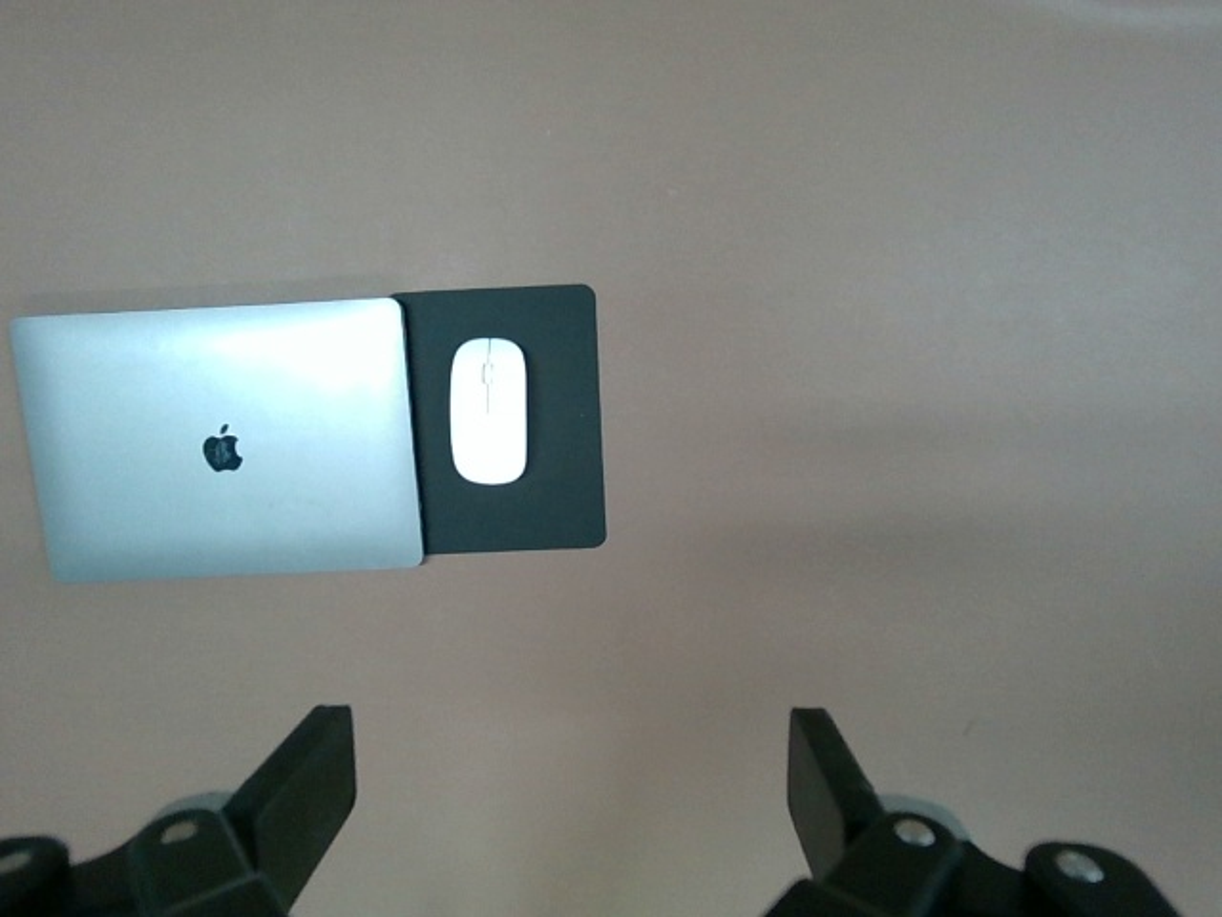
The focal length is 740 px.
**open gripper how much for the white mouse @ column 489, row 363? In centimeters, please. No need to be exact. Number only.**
6

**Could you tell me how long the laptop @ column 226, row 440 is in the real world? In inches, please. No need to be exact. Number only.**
12

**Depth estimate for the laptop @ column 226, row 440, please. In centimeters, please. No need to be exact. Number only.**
58

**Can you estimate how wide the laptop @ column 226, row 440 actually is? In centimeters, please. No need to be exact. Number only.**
21

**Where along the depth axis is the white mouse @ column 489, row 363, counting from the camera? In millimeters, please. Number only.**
568

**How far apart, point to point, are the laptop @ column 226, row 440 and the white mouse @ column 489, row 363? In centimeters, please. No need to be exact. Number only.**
22

